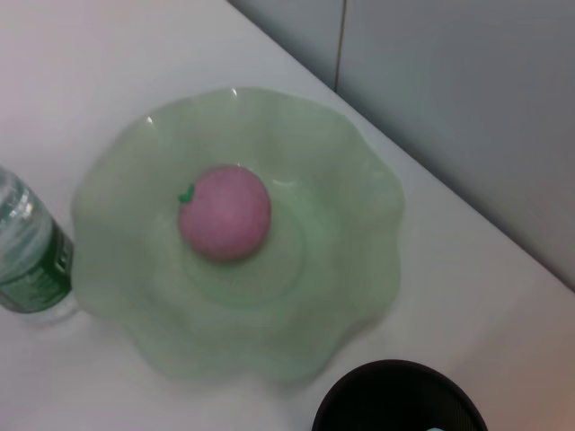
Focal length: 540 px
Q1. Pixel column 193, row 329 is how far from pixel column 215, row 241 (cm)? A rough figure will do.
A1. 6

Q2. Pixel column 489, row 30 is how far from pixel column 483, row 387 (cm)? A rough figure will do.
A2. 23

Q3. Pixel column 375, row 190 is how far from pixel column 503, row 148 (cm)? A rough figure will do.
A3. 9

